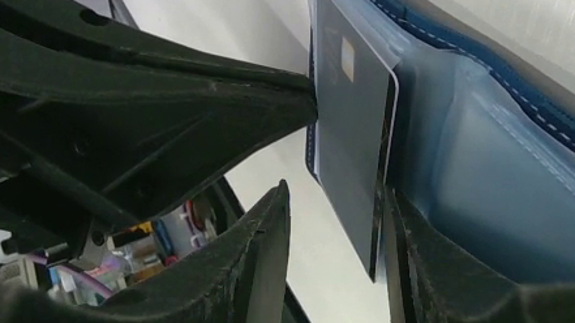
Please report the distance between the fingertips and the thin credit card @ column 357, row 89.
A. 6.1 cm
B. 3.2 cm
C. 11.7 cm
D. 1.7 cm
B
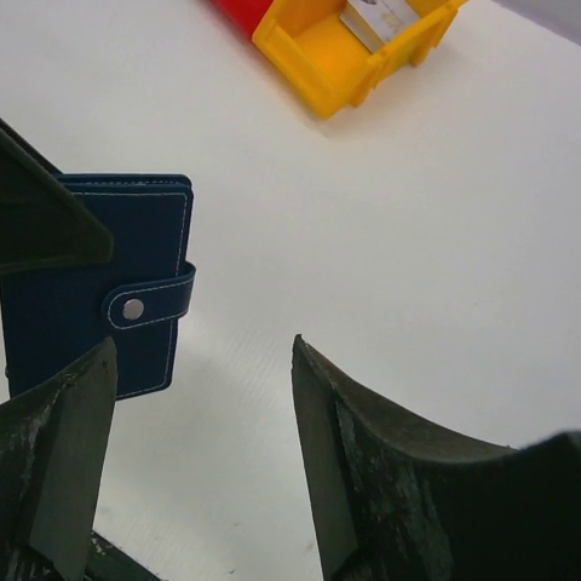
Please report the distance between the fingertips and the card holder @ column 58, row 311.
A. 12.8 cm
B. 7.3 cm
B
